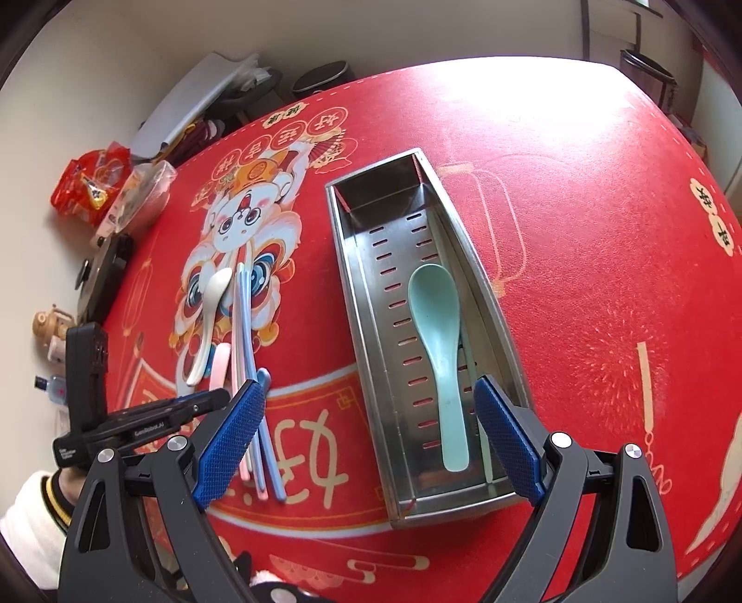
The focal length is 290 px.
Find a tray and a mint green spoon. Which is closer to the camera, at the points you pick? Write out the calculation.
Tray: pixel (393, 214), depth ≈ 26.4 cm
Mint green spoon: pixel (434, 298), depth ≈ 20.4 cm
Comparison: 20.4 < 26.4
Closer to the camera: mint green spoon
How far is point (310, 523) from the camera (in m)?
0.185
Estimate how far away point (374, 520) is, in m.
0.172
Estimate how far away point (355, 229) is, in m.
0.272
